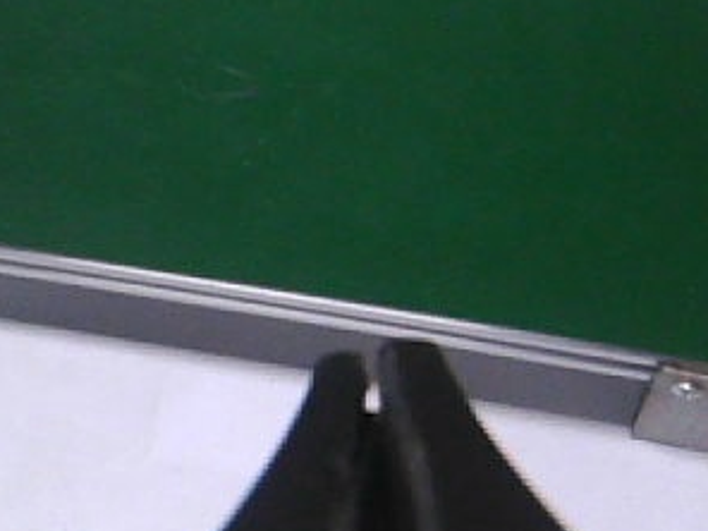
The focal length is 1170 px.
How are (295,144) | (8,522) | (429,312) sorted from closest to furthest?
(429,312) < (295,144) < (8,522)

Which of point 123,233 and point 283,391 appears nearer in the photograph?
point 123,233

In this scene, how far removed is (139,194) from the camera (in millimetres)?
336

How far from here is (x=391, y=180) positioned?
331 millimetres

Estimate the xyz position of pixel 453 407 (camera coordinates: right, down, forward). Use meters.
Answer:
(0.008, 0.012, 0.100)

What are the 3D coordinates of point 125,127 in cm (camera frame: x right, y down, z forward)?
(-6.7, -4.0, 34.4)

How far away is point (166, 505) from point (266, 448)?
3.5cm

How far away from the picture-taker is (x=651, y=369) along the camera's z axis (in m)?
0.312

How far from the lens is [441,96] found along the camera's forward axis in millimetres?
339

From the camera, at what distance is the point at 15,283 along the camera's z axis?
35.5 cm

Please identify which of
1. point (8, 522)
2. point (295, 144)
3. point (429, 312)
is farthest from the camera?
point (8, 522)

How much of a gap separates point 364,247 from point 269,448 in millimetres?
87

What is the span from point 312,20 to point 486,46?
0.176ft

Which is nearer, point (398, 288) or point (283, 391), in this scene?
point (398, 288)

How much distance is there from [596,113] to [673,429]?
0.095m

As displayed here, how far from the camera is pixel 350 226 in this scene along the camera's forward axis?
0.327 meters

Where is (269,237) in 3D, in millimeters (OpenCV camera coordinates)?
(-24, -8, 328)

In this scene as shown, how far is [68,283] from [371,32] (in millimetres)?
115

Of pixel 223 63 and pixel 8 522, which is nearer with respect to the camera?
pixel 223 63

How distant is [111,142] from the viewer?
34.3cm

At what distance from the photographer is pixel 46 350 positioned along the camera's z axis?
1.302 feet

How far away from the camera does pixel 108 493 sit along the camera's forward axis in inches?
14.88

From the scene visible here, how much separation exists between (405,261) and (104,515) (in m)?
0.130
